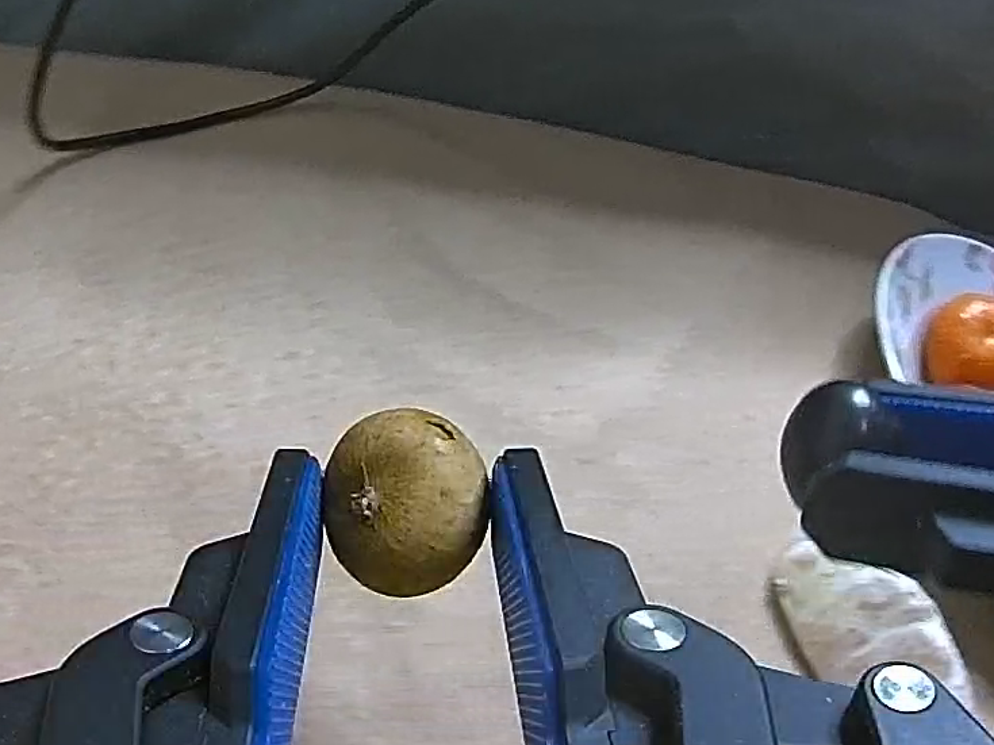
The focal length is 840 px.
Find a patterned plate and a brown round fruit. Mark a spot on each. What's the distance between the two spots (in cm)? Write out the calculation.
Patterned plate: pixel (931, 268), depth ≈ 27.7 cm
Brown round fruit: pixel (405, 475), depth ≈ 11.4 cm
Gap in the image plane ≈ 20.5 cm
Depth gap = 27.7 - 11.4 = 16.3 cm
Total distance = √(gap in the image plane² + depth gap²) = √(20.5² + 16.3²) = 26.2 cm
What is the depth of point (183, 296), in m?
0.203
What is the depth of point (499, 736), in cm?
14.8
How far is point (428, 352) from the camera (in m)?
0.214
